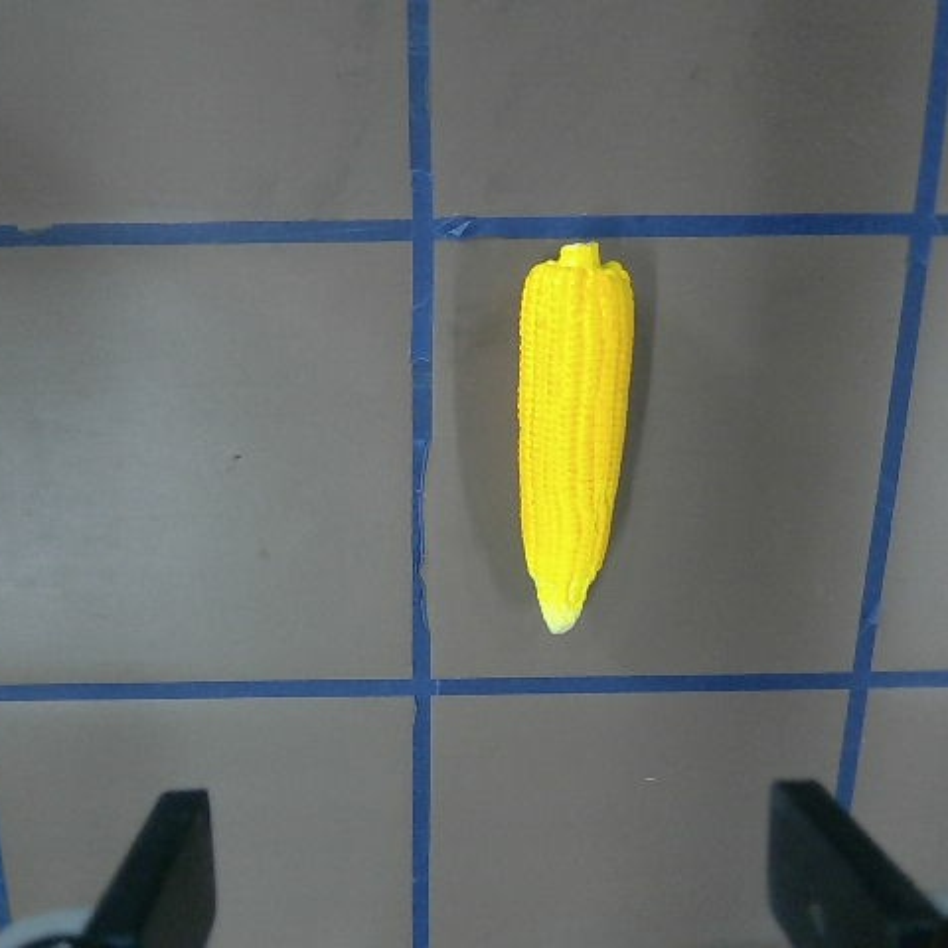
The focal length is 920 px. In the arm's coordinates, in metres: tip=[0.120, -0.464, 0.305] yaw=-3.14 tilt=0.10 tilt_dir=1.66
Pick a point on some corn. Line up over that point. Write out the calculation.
Corn: pixel (577, 326)
Spot straight below the gripper: (439, 470)
Error right in the image: about 0.059 m
Error up in the image: about 0.072 m
Image right, in the arm's axes = (cos(yaw), sin(yaw)) = (cos(-3.14), sin(-3.14)) = (-1.000, -0.002)
Image up, in the arm's axes = (-sin(yaw), cos(yaw)) = (0.002, -1.000)
Move = error right * image right + error up * image up = 0.059 * (-1.000, -0.002) + 0.072 * (0.002, -1.000) = (-0.059, -0.072) m
Target = tip + move = (0.120, -0.464) + (-0.059, -0.072) = (0.061, -0.536) m
Distance to move = sqrt((-0.059)^2 + (-0.072)^2) = 0.093 m
Lined up before moving (within 0.02 m)? 0.093 >= 0.02, so no
